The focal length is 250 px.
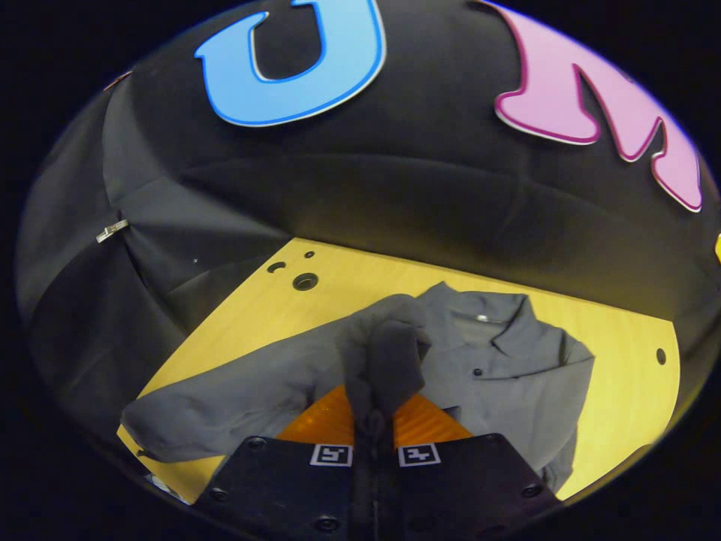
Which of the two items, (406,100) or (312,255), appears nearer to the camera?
(406,100)

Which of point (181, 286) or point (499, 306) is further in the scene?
point (181, 286)

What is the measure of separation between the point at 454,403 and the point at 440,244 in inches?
11.35

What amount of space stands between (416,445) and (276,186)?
17.70 inches

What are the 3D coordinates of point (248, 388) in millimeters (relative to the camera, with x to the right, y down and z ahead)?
(-162, 189, 281)

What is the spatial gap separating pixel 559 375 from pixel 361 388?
32.9cm

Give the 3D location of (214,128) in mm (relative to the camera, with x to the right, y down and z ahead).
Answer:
(-252, -277, 287)

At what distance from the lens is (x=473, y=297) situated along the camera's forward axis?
0.382 m

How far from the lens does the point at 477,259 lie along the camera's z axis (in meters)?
0.395

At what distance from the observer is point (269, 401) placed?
10.28 inches

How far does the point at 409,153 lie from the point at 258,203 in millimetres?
343

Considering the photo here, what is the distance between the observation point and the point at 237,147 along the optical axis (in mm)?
325

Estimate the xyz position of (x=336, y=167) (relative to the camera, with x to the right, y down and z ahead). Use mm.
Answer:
(-36, -171, 321)

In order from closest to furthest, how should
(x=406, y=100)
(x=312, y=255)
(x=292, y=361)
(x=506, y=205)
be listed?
(x=406, y=100) < (x=506, y=205) < (x=292, y=361) < (x=312, y=255)

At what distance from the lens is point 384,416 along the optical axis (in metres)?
0.099

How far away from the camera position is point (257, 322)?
1.334ft

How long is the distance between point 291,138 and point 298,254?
0.340m

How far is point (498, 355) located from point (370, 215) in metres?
0.327

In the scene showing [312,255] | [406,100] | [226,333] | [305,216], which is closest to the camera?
[406,100]

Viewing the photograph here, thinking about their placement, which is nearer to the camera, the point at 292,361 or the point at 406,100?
the point at 406,100

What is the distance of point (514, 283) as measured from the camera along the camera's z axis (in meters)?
0.408

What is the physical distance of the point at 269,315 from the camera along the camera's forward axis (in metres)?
0.420

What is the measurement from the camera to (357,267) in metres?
0.513
